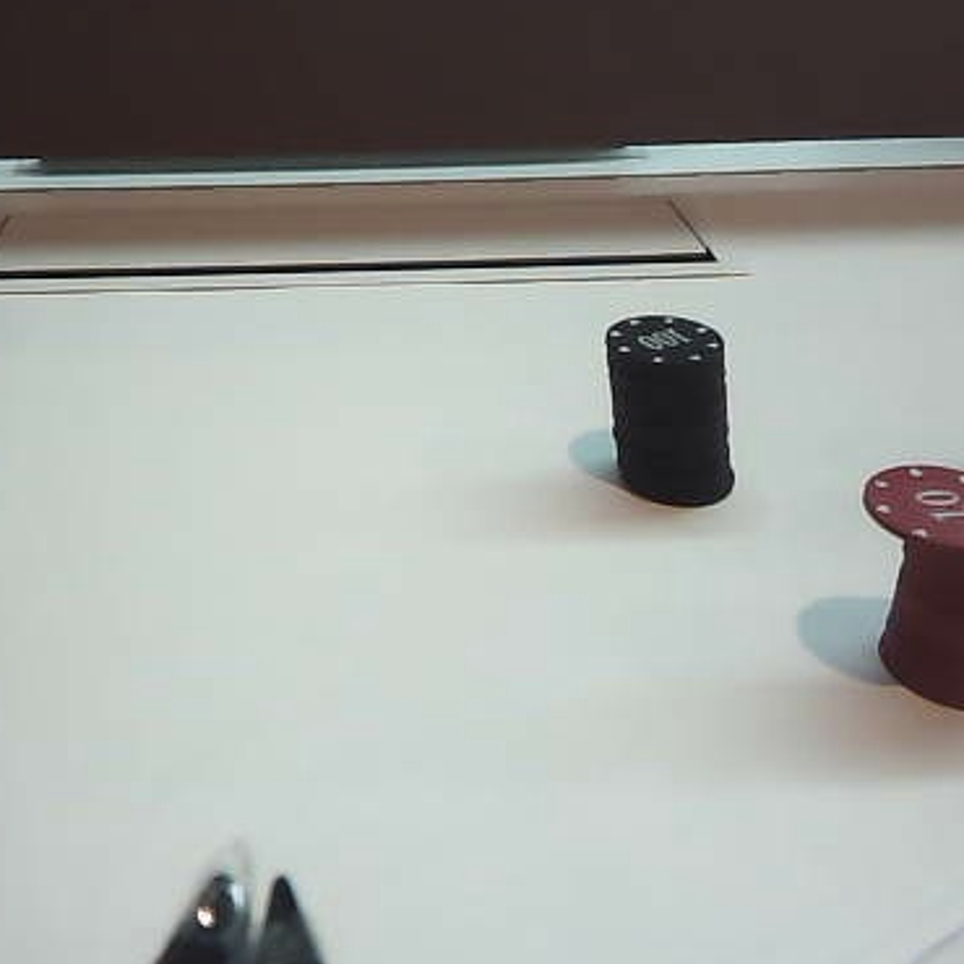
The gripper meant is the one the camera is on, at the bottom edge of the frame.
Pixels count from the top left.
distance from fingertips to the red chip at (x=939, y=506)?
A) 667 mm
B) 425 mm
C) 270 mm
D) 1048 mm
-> C
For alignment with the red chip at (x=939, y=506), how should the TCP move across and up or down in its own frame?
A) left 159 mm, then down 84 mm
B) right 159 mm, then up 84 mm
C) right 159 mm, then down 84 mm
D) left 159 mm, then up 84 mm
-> C
